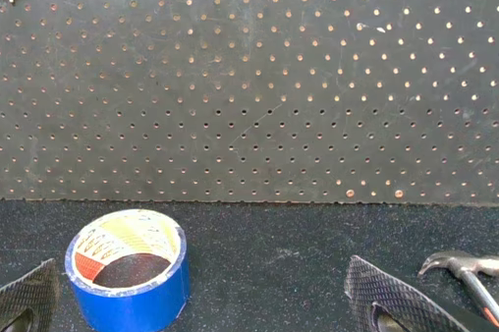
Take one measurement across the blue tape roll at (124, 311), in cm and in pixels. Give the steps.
Physical size ≈ 8.2 cm
Edge pixels: (69, 278), (186, 268)
Size in the image = sqrt((186 - 69)^2 + (278 - 268)^2) = 117 px
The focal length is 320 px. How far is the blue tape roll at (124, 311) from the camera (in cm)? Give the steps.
Depth = focal length * physical size / size in the image = 320 * 8.2 / 117 = 22.4 cm
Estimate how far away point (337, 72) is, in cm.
30.6
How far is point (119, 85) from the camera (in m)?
0.327
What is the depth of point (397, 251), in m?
0.295
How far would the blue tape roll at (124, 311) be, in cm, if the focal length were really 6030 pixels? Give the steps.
Depth = focal length * physical size / size in the image = 6030 * 8.2 / 117 = 422.6 cm
